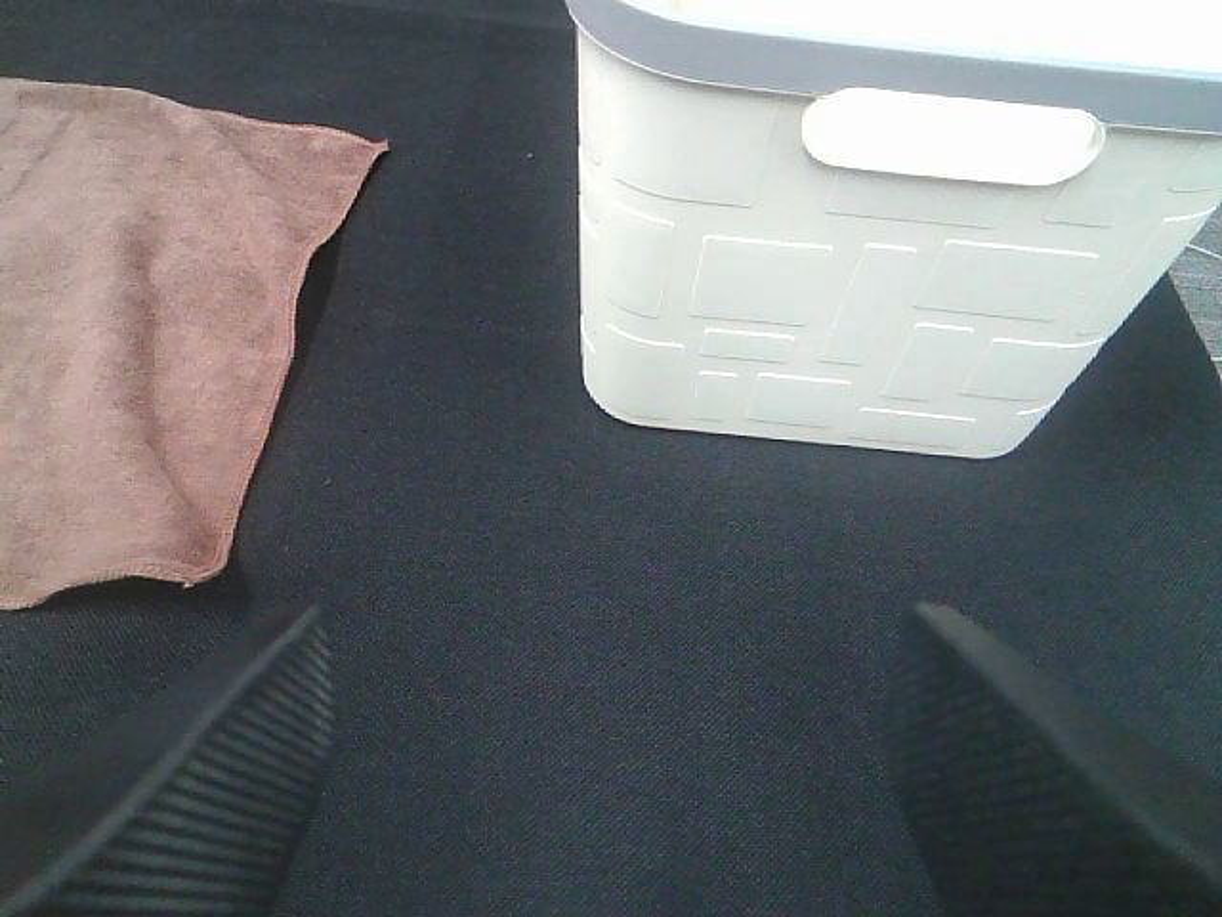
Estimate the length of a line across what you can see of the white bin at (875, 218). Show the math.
Real size ≈ 20.4 cm
Opposite edges: (581, 228), (1198, 228)
Size in the image = 1198 − 581 = 617 px
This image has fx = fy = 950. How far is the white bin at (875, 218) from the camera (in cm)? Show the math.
Distance from the camera = focal length × real size ÷ size in the image = 950 × 20.4 ÷ 617 = 31.4 cm
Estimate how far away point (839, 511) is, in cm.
40.1
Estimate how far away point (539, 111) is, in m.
0.561
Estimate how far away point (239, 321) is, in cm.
43.9
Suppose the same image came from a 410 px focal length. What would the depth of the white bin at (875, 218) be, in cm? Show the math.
Distance from the camera = focal length × real size ÷ size in the image = 410 × 20.4 ÷ 617 = 13.6 cm
